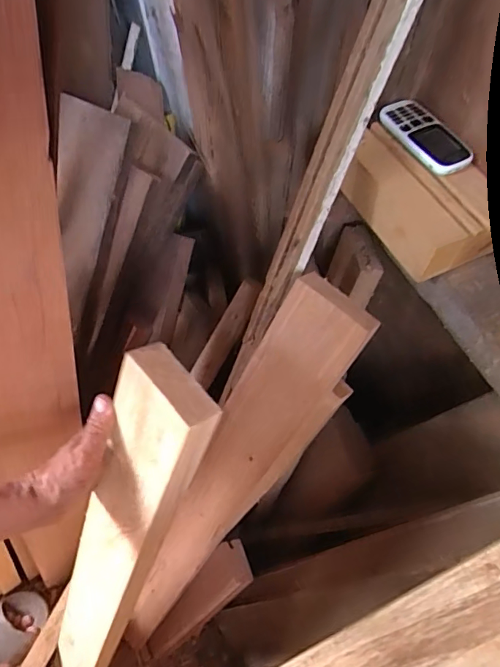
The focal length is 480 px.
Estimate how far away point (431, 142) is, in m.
0.492
